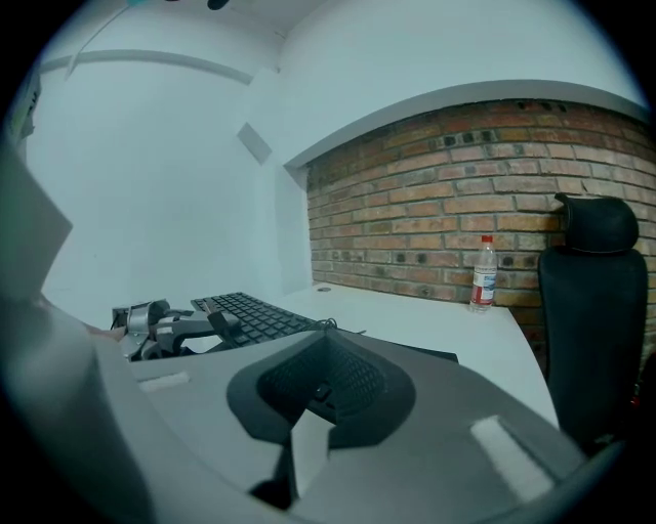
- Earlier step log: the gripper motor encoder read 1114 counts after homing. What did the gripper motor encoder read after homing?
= The gripper motor encoder read 1114 counts after homing.
- If I'm looking through this camera, how far away is the spot at pixel (427, 237) (millimeters)? Digits only.
= 485
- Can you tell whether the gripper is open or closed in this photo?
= No, the gripper's jaws can't be seen clearly enough to tell.
- If you measured straight from the keys at (251, 318) to the spot at pixel (332, 313) with a ruler, what would you get (millimeters)? Digits only.
= 311
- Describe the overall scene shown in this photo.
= A wide, fisheye view shows a room with a white desk in a corner, partly hidden by a large grey device in the foreground. A black keyboard, a metallic gadget and a clear bottle with a red cap are on the desk. Behind it are pale walls and a section of exposed brick, with a black chair on the right.
- which is deeper the keys at (251, 318) or the spot at pixel (260, 277)
= spot at pixel (260, 277)
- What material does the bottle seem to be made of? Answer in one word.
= Plastic
